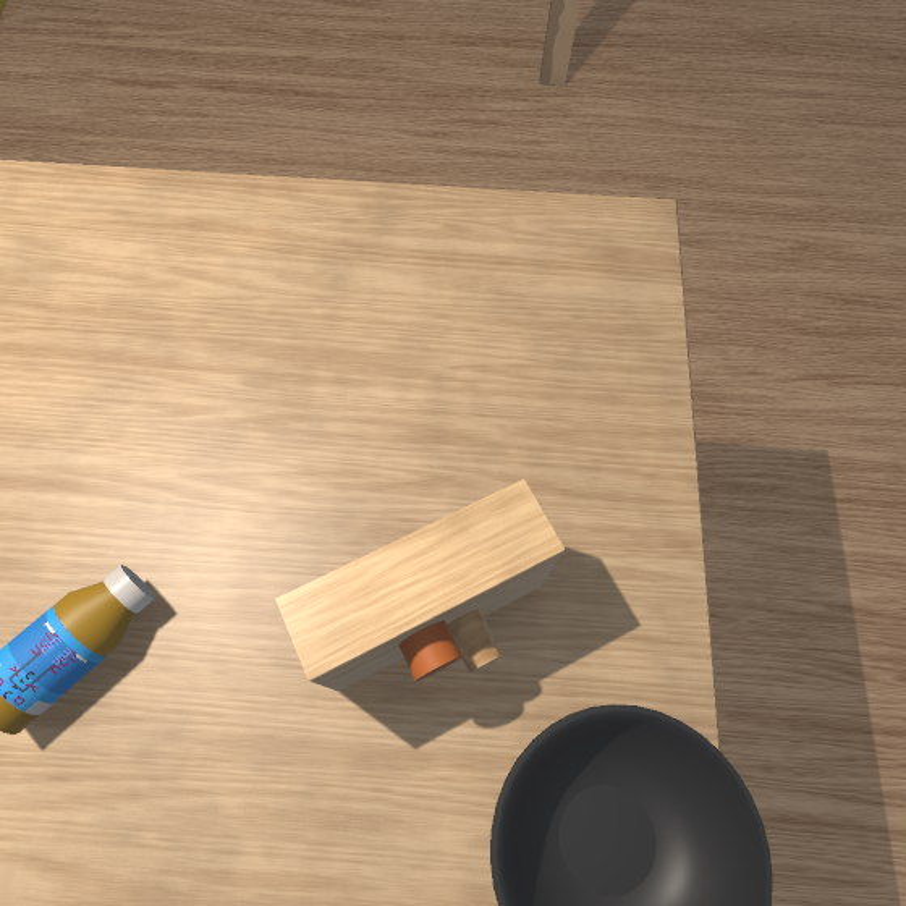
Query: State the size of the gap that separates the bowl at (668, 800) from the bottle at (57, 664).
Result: 0.244m
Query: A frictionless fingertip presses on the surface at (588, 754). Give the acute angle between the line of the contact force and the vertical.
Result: 40 deg
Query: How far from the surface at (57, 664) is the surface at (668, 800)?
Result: 0.371m
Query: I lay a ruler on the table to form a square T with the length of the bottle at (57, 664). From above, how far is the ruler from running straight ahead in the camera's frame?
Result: 45 deg
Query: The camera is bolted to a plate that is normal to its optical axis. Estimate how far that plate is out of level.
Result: 22 deg
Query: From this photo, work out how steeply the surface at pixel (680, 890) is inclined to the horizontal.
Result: 38 deg
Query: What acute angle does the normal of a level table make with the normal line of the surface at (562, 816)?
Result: 6 deg
